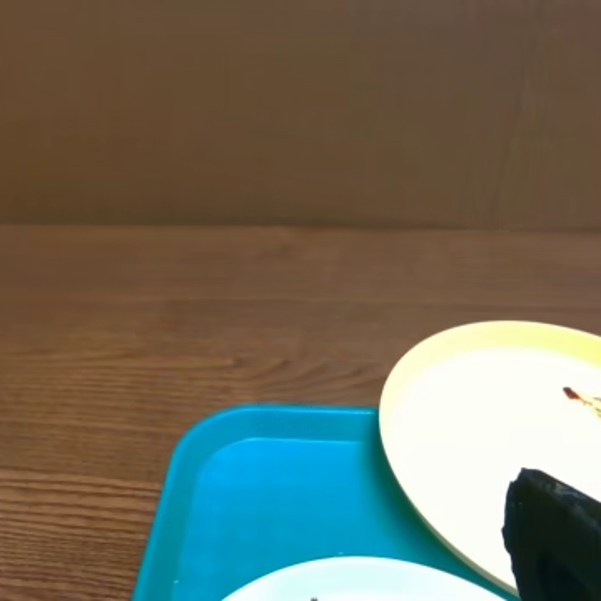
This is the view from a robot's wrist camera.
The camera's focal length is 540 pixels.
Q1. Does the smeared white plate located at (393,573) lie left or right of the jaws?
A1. Right

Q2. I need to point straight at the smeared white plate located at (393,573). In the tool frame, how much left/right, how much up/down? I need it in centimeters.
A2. Right: 6.1 cm / down: 12.4 cm

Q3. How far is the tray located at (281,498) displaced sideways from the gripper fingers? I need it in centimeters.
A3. Right: 1.9 cm

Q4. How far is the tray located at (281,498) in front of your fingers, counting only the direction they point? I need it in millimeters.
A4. ~139 mm

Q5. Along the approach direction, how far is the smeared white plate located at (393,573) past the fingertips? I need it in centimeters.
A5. ~7.8 cm

